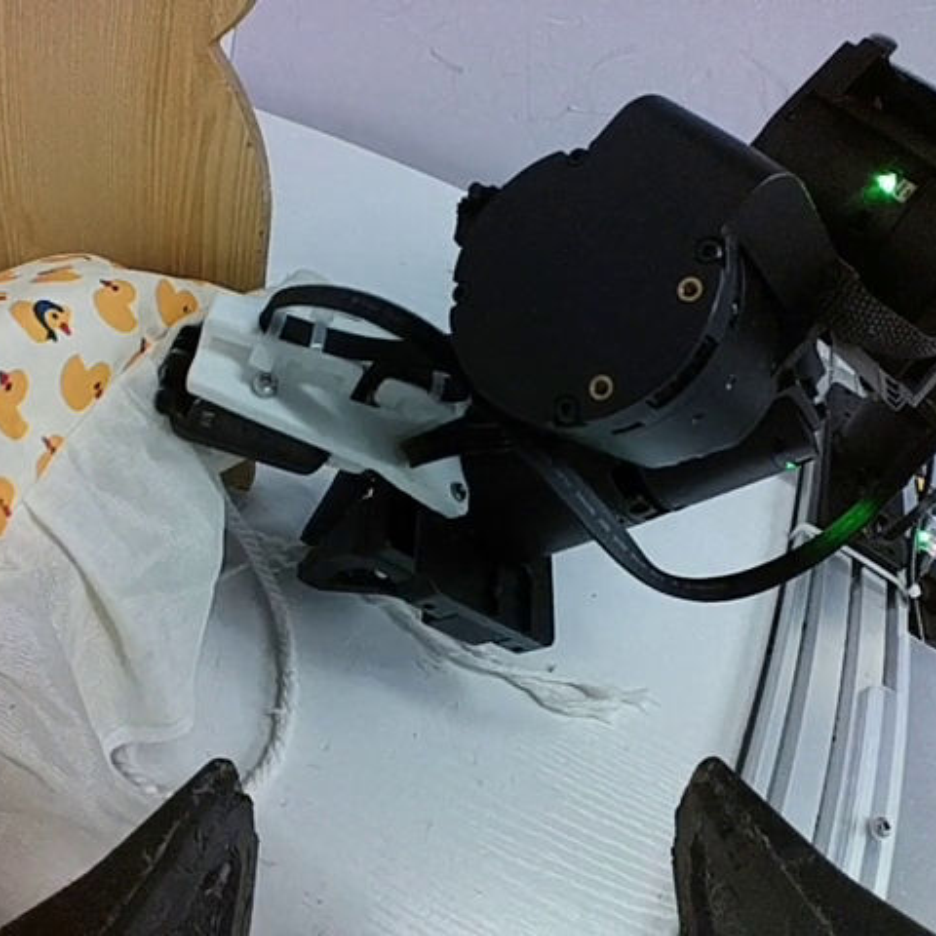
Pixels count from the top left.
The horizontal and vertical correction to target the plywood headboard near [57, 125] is 14.8 centimeters left and 11.5 centimeters up.
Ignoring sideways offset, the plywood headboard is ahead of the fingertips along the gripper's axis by 15.8 centimeters.
